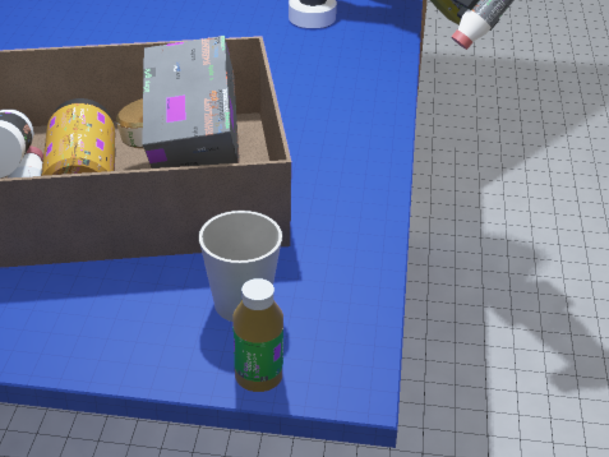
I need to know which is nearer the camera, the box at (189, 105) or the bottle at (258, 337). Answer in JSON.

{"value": "bottle"}

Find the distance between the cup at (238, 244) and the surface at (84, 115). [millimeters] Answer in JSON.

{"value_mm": 255}

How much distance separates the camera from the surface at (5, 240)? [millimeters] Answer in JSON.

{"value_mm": 1117}

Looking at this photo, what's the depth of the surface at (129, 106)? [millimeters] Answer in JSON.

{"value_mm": 1248}

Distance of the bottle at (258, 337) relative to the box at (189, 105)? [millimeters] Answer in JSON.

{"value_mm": 303}

